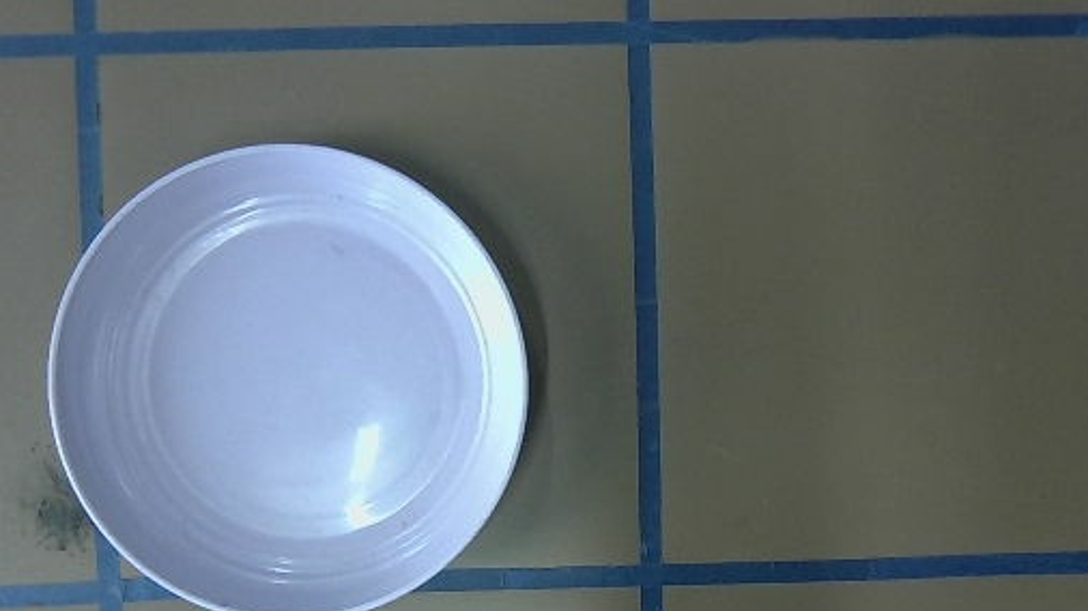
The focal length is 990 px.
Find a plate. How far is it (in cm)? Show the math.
Location: (289, 351)
Edges: (48, 382), (525, 382)
Apparent size = 525 - 48 = 477 px
Real size ≈ 19.8 cm
Distance from the camera = focal length × real size / apparent size = 990 × 19.8 / 477 = 41.1 cm
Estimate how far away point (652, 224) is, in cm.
43.8
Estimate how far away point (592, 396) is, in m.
0.441
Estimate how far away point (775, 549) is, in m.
0.445
